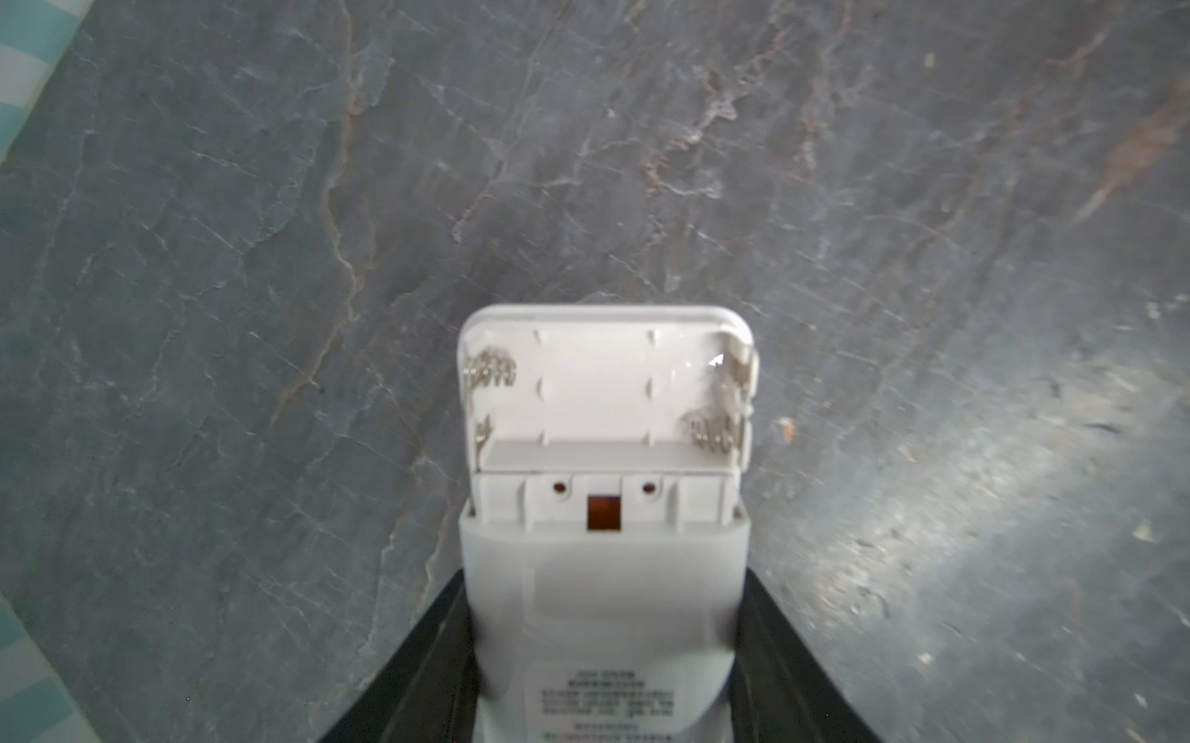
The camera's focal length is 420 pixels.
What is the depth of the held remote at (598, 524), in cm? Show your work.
Real span: about 5.3 cm
Edges: (458, 524), (750, 524)
Apparent span = 750 - 458 = 292 px
Depth = focal length * real span / apparent span = 420 * 5.3 / 292 = 7.6 cm
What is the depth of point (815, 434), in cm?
15.0
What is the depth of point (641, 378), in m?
0.075
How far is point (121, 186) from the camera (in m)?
0.197
